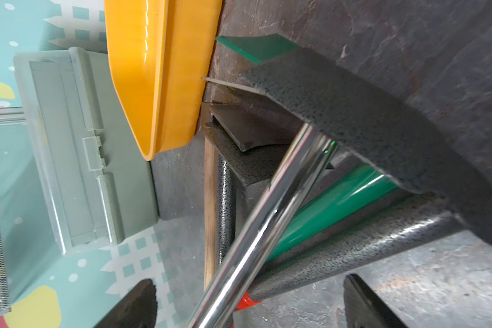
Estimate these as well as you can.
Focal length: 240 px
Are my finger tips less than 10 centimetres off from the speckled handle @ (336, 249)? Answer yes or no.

Yes

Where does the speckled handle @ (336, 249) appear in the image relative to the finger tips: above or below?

Above

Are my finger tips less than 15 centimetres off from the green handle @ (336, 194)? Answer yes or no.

Yes

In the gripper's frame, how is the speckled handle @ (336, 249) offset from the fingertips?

Right: 5.7 centimetres, then down: 2.9 centimetres, then forward: 5.2 centimetres

